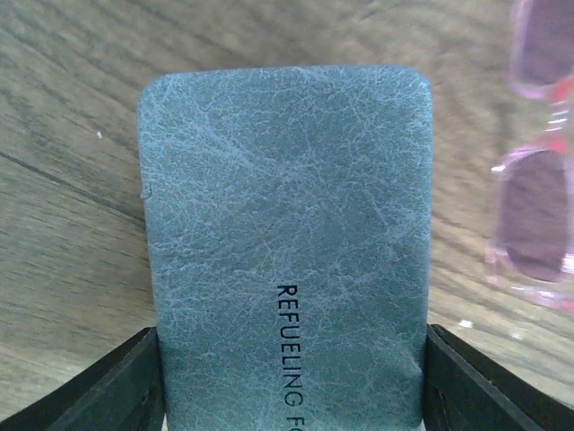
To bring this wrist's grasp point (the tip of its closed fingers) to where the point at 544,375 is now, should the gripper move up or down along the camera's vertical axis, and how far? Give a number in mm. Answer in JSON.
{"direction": "down", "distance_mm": 48}

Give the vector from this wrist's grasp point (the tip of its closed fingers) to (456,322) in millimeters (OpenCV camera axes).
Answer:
(76, 13, 66)

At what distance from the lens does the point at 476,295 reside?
0.534 feet

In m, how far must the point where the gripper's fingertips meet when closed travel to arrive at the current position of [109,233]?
0.069

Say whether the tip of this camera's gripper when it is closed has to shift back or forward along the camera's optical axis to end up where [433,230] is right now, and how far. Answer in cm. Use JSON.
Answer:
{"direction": "forward", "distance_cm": 5.6}

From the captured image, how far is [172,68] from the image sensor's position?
0.113m

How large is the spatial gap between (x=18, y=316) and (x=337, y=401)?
0.329ft

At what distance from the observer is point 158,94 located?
7.3cm

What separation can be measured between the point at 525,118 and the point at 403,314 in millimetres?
134

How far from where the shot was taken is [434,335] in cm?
8.1

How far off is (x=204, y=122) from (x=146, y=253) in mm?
62

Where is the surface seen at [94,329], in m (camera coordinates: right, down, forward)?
(-0.065, 0.037, 0.115)

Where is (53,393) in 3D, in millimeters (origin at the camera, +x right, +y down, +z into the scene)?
(-41, 30, 60)

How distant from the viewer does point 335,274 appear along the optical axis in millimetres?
78

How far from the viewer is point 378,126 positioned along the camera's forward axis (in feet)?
0.241

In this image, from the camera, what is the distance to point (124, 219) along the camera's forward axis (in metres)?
0.114

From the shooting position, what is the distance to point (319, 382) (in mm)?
81

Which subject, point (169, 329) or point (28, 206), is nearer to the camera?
point (169, 329)

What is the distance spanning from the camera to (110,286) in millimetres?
115

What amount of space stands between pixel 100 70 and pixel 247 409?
0.106 m

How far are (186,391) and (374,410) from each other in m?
0.044

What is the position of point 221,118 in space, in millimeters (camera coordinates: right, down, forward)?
(-15, -21, 73)

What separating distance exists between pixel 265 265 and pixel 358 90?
4.2cm

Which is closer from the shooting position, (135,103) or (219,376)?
(219,376)
